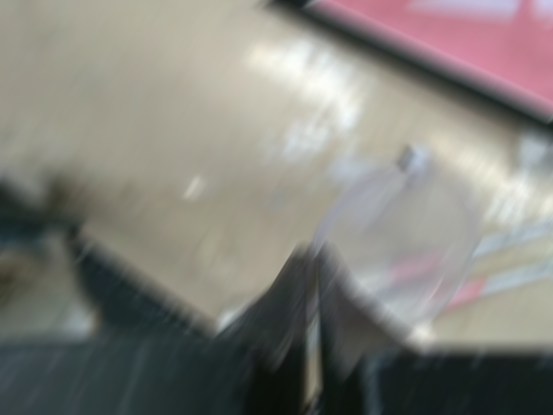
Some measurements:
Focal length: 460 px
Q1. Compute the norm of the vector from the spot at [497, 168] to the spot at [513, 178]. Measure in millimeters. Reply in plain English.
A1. Straight line: 15 millimetres.

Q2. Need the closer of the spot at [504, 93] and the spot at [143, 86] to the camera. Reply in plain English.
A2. I'd say the spot at [504, 93].

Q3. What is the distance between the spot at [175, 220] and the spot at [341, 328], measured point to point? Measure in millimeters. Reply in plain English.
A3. It comes to 396 millimetres.

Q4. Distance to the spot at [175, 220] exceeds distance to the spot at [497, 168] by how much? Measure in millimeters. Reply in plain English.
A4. The gap is 104 millimetres.

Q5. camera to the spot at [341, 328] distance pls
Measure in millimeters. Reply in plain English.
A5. Somewhere near 84 millimetres.

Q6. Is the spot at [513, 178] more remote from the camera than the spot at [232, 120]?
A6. No

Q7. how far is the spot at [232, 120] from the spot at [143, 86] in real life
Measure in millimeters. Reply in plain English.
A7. They're about 108 millimetres apart.

